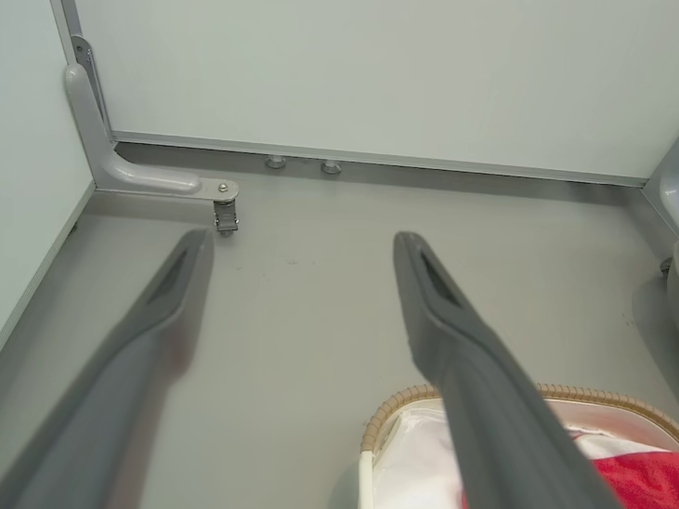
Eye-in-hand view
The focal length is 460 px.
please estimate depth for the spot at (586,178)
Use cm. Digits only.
78.5
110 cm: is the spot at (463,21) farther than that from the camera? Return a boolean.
False
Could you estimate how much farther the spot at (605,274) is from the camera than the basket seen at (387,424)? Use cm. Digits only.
33.6
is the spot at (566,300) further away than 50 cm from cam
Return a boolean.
True
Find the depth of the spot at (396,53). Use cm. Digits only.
61.4
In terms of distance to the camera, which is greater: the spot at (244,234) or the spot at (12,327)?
spot at (244,234)
